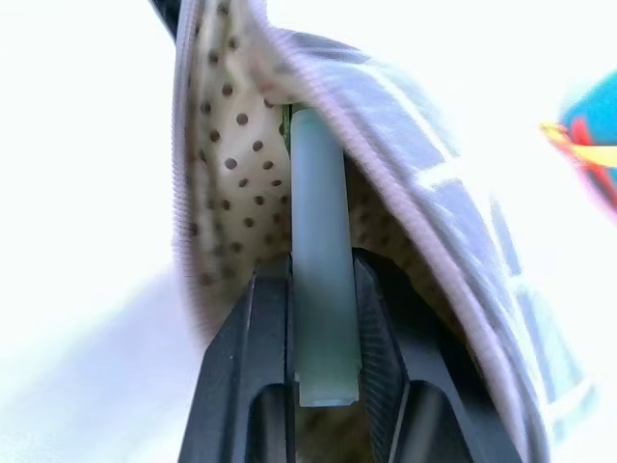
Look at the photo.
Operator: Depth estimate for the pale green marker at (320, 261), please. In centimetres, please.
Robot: It's 8.7 centimetres away.
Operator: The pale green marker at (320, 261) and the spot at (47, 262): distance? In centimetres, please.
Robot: approx 16.7 centimetres
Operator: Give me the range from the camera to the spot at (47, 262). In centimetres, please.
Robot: I'd say 18.9 centimetres.
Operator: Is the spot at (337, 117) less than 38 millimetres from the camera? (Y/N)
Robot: N.
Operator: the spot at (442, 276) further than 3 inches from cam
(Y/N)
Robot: N.
